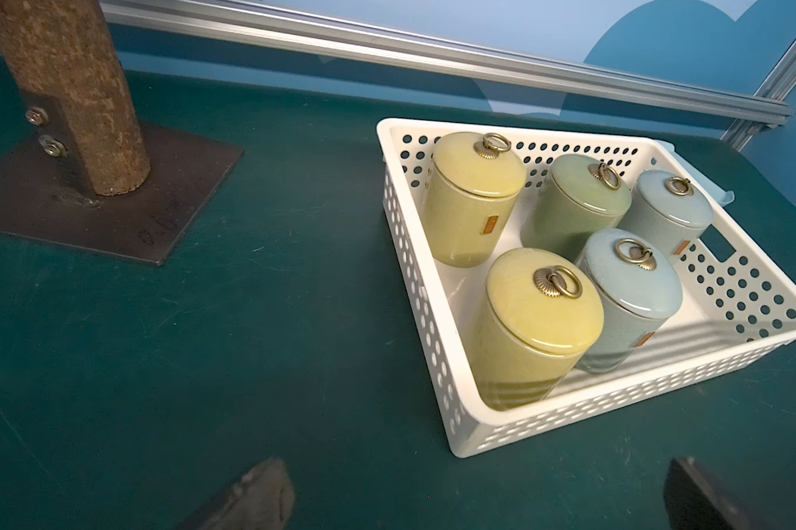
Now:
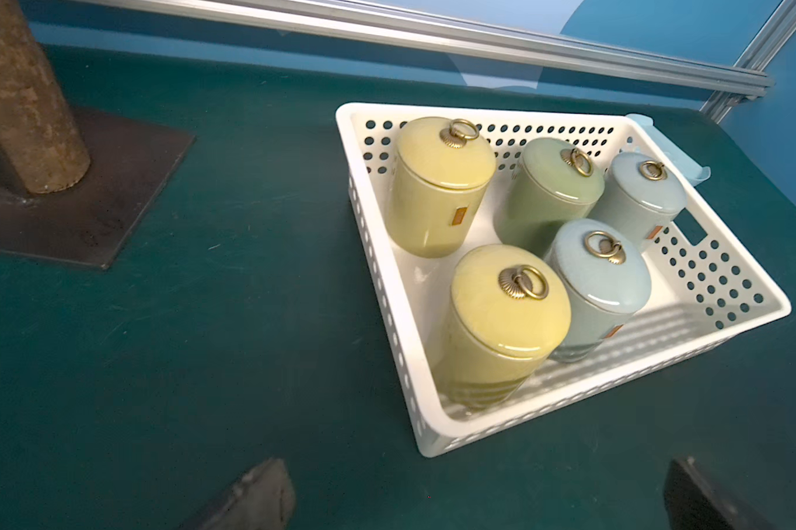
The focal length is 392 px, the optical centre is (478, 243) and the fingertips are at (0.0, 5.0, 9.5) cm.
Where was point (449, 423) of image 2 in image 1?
[488, 411]
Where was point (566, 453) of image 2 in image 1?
[598, 463]
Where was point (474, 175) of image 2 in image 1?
[506, 184]
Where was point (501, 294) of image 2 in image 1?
[536, 292]
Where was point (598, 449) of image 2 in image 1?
[630, 460]
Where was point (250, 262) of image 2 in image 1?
[291, 264]
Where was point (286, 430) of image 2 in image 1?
[320, 424]
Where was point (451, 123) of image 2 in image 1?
[484, 136]
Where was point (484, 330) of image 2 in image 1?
[519, 326]
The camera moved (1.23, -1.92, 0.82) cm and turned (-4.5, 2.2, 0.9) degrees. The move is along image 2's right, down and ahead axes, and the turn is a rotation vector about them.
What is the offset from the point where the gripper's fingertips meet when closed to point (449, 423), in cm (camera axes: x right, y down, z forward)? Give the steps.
In image 1: (488, 411)
Lens distortion: small
Corrected for the turn = (488, 411) rotated by (4.5, -2.2, -0.9) degrees = (475, 376)
Shift in y = 376 - 423 = -47 px
Pixels from centre = 376 - 243 = 133 px
Depth = (focal length * move down - pixels from centre * move ahead) / shift = (392 * (-1.92) - 133 * 0.82) / (-47) = (-752.64 - 109.06) / (-47) = -861.7 / (-47) = 18.3 cm
Right of the camera ~ -1.4 cm
Down from the camera ~ 7.8 cm
Offset = (right, down, depth) - fingertips = (-1.4, 7.8, 18.3) - (0.0, 5.0, 9.5) = (-1.4, 2.8, 8.8) cm
Between the fingers? no
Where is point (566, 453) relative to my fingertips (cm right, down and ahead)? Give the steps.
In image 1: (598, 463)
Lens distortion: small
Corrected for the turn = (598, 463) rotated by (4.5, -2.2, -0.9) degrees = (580, 420)
Shift in y = 420 - 453 = -33 px
Pixels from centre = 420 - 243 = 177 px
Depth = (focal length * move down - pixels from centre * move ahead) / shift = (392 * (-1.92) - 177 * 0.82) / (-33) = (-752.64 - 145.14) / (-33) = -897.78 / (-33) = 27.2 cm
Right of the camera ~ 6.1 cm
Down from the camera ~ 13.6 cm
Offset = (right, down, depth) - fingertips = (6.1, 13.6, 27.2) - (0.0, 5.0, 9.5) = (6.1, 8.6, 17.7) cm
Between the fingers? no
